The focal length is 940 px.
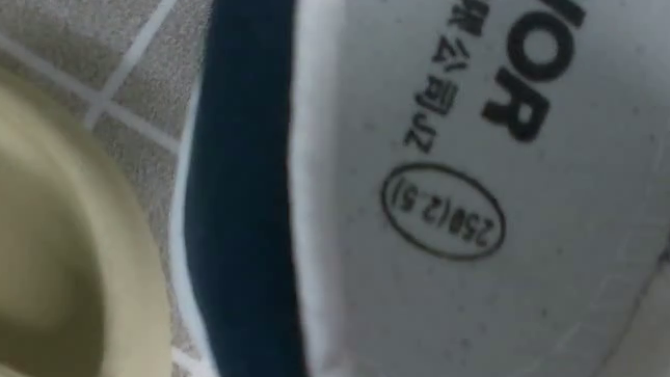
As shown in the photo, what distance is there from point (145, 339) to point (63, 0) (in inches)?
3.18

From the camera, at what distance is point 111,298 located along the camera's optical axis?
193 millimetres

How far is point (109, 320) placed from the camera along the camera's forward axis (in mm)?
192

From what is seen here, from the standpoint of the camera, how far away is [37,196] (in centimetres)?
19.7

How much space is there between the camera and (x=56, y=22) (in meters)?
0.219

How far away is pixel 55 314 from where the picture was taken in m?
0.194

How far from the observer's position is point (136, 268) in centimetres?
19.7

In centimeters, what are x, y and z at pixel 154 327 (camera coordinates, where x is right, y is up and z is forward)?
(-3.8, -2.9, 20.0)

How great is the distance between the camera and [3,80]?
0.662 feet

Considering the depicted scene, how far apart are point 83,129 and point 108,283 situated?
0.035m

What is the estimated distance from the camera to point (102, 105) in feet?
0.718

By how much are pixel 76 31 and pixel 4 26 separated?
0.016m

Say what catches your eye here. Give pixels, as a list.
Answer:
- grey insole (519, 135)

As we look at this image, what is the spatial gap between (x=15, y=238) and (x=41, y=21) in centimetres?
5.3

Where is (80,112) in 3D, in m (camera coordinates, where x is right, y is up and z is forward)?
(-0.058, 0.017, 0.218)
